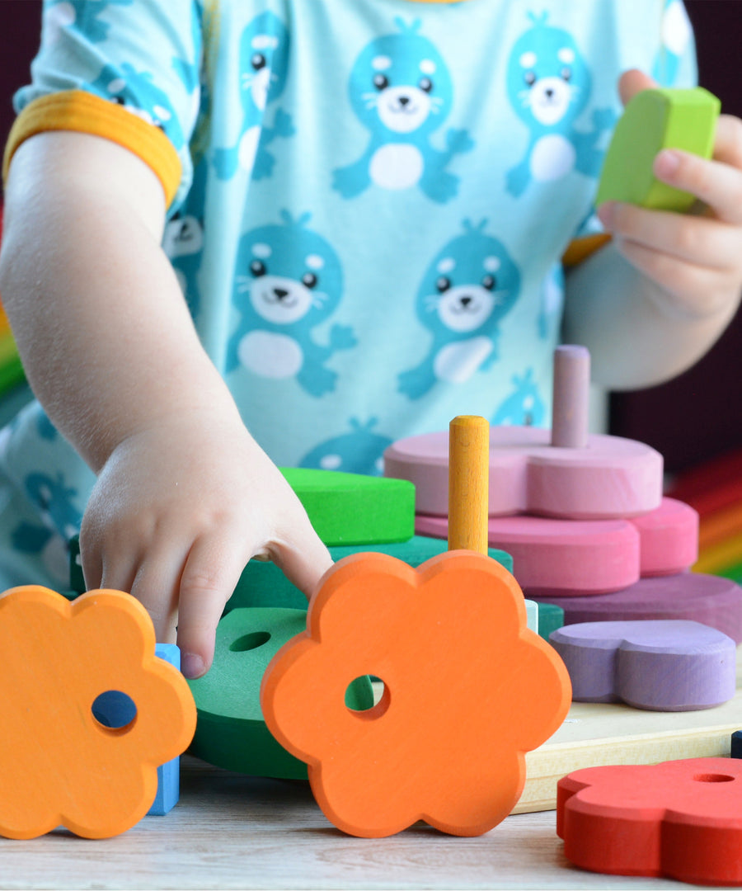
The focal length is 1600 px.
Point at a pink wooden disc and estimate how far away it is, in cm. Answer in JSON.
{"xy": [539, 475], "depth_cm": 51.3}
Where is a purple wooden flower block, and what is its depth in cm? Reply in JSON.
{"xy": [649, 664], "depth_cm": 41.4}
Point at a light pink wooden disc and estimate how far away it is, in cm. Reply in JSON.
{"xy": [589, 549], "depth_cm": 47.2}
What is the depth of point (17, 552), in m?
0.66
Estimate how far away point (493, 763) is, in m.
0.36
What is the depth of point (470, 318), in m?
0.69
